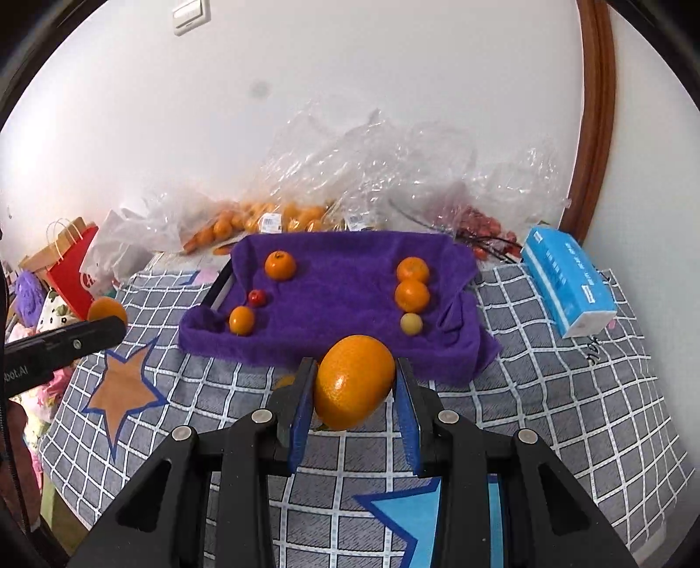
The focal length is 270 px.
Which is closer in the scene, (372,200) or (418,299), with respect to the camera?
(418,299)

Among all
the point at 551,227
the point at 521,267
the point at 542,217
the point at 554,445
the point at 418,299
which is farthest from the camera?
the point at 551,227

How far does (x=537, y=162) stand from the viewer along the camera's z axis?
0.340m

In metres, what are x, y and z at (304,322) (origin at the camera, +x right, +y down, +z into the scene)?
(-0.061, 0.030, 0.320)

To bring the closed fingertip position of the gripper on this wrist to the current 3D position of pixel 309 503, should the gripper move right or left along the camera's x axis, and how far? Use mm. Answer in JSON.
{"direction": "left", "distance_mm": 39}

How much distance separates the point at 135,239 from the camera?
0.343 meters

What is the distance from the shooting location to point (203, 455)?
61 millimetres

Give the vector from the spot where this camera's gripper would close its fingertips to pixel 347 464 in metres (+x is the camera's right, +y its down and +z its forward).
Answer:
(-0.008, 0.109, 0.075)

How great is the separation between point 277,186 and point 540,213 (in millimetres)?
494

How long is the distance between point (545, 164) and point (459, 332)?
348 mm

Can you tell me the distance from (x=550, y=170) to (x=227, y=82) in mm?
610

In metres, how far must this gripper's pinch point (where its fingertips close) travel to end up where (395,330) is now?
0.176

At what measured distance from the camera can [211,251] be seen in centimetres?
46.1

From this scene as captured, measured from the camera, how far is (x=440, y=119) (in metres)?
0.393

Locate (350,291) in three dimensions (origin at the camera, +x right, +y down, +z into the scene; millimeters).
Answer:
(-7, -9, 349)

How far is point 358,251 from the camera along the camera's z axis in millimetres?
395

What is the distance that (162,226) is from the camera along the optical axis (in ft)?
1.211

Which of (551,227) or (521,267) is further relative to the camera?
(551,227)

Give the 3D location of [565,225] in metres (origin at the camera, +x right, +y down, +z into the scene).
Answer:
(0.495, -0.170, 0.475)

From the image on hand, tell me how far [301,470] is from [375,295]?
22.0 cm

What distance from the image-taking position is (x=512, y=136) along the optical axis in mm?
388

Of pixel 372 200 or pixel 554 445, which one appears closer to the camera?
pixel 554 445

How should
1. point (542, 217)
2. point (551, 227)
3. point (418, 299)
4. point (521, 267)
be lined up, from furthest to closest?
point (551, 227) → point (542, 217) → point (521, 267) → point (418, 299)

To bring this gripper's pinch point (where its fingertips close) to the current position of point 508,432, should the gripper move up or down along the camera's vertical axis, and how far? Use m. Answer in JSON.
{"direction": "down", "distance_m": 0.089}

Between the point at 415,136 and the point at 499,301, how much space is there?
12.94 inches

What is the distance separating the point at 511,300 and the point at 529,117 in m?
0.377

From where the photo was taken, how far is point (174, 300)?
0.373m
